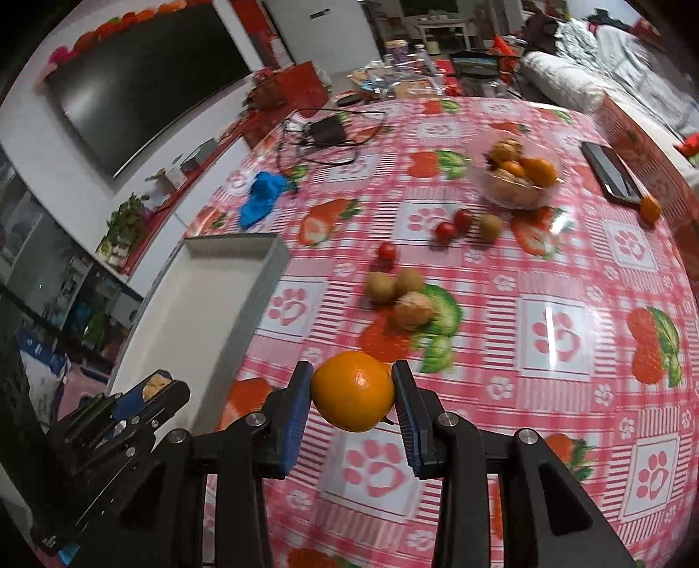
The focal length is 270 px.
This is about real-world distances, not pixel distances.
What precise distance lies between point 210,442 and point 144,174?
6.785 feet

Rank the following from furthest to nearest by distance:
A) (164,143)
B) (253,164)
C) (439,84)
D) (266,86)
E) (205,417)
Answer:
(266,86)
(164,143)
(439,84)
(253,164)
(205,417)

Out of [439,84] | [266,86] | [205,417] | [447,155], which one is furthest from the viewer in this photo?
[266,86]

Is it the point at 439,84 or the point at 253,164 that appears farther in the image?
the point at 439,84

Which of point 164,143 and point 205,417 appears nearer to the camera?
point 205,417

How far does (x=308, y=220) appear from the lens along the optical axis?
0.34 meters

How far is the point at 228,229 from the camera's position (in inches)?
15.78

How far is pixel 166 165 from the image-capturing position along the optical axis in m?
1.46

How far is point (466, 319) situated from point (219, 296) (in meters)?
0.28

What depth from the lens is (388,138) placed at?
0.40 meters

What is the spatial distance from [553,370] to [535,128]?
0.43 m

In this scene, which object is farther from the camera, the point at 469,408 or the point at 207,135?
the point at 207,135

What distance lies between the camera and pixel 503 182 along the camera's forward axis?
0.22 m

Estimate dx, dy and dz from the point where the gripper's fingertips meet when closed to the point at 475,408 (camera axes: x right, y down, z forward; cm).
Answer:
(8.7, 4.2, 3.7)

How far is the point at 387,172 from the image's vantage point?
342 millimetres

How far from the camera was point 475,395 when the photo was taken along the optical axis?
0.17 m

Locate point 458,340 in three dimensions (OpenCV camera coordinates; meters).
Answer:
(0.084, 0.033, 0.198)

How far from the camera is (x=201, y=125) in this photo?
5.420 ft

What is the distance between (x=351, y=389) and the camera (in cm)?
9.8

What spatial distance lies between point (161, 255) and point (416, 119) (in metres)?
1.59

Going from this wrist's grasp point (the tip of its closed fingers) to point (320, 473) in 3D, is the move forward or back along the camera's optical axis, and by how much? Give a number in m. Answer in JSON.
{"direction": "forward", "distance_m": 0.044}

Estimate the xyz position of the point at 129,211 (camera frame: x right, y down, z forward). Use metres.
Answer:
(-1.367, -0.533, 1.168)

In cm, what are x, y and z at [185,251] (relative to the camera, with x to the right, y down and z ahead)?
(-26.2, -7.3, 36.0)

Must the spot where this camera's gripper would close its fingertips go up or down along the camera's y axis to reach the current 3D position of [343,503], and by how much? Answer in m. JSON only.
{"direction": "down", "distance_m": 0.113}

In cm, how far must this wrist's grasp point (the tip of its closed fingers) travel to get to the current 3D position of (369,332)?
9.8

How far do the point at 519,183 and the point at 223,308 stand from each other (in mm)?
353

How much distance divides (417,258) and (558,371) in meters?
0.16
